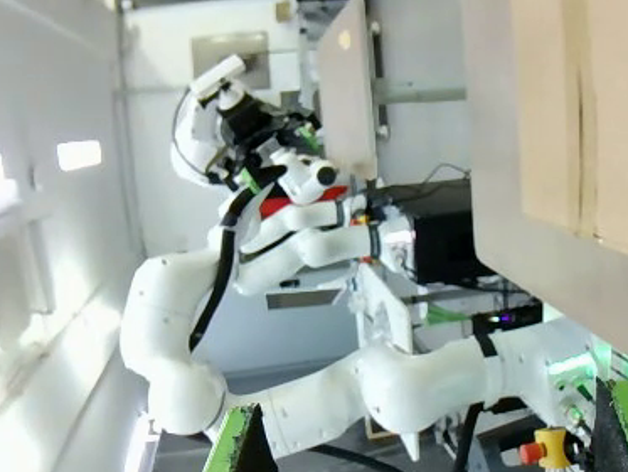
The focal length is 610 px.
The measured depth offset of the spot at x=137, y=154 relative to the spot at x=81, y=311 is 1.4 m.
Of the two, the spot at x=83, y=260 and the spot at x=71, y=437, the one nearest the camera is the spot at x=71, y=437.
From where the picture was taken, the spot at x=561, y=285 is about 0.8 m away.
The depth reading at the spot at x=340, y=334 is 5.4 m.
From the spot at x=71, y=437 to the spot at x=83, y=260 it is 1.1 m.
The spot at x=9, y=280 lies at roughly 2.8 m from the camera.
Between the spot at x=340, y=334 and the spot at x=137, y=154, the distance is 2.4 m.
